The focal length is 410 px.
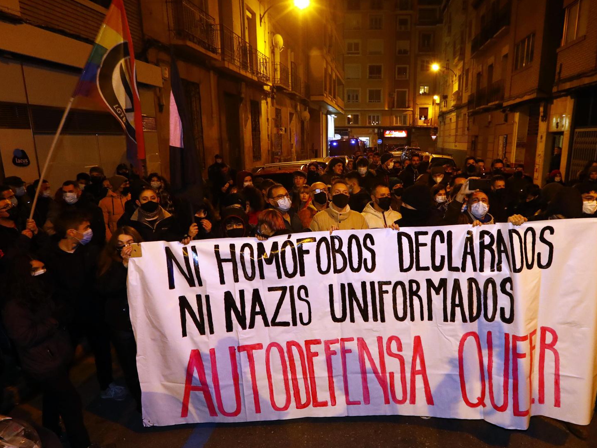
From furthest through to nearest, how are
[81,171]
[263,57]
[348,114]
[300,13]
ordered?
[348,114], [300,13], [263,57], [81,171]

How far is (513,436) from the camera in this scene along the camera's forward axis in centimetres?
319

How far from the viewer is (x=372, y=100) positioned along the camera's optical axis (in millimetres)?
57450

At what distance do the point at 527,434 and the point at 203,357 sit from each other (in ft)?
8.97

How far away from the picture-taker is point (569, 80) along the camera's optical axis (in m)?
14.5

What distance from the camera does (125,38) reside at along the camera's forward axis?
177 inches

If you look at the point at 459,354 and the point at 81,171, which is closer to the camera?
the point at 459,354

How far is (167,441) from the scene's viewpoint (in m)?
3.53

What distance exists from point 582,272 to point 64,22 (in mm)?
11524

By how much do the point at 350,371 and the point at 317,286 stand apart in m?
0.78

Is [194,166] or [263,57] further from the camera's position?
[263,57]

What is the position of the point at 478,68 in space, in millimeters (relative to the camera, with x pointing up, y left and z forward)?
(11786, -13715, 29535)

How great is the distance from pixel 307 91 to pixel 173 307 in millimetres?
30871

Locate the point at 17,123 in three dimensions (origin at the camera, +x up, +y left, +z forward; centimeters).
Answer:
(211, 580, 918)

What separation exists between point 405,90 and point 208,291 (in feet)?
197

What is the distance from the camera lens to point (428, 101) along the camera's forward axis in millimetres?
58995

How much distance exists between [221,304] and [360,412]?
58.3 inches

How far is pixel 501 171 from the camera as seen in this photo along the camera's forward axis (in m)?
9.46

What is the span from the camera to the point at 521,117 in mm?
19769

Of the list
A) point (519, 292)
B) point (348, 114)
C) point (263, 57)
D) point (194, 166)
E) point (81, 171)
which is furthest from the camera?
point (348, 114)

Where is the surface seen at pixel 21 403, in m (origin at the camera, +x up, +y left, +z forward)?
(-1.74, 2.67, 4.34)

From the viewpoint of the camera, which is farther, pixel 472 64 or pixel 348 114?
pixel 348 114

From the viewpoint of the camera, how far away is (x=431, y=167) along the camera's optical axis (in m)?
12.5
